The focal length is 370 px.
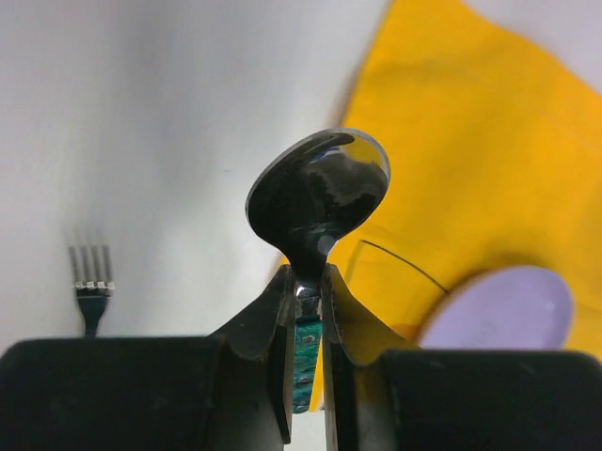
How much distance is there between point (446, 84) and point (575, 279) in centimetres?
29.3

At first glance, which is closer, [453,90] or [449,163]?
[453,90]

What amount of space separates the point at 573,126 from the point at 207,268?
1.134ft

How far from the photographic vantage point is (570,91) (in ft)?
1.034

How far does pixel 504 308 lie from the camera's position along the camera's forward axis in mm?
391

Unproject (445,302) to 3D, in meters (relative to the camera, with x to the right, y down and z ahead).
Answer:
(0.138, 0.075, 0.362)

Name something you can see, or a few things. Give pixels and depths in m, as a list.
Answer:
- bowl [508, 310]: 0.395 m
- fork [91, 272]: 0.260 m

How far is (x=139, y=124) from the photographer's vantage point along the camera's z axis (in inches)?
9.21

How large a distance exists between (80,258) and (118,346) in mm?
261

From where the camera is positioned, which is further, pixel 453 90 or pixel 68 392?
pixel 453 90

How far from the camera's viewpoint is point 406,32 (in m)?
0.258

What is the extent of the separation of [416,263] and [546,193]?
0.486ft

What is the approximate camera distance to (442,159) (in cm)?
30.5

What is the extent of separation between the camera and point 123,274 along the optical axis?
0.877 feet

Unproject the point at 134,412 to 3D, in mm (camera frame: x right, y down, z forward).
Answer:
(-14, 16, 30)

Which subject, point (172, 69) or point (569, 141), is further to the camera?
point (569, 141)

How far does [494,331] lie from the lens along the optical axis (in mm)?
402

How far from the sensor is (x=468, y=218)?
33.6 centimetres
